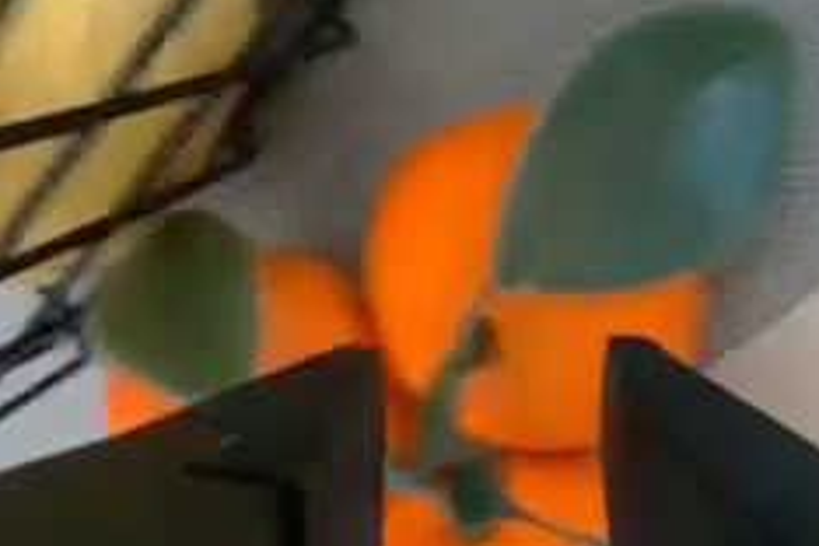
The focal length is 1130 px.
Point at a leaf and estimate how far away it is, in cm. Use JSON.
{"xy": [656, 145], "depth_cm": 12.8}
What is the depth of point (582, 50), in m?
0.16
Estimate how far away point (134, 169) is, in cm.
14.8
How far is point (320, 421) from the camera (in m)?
0.08
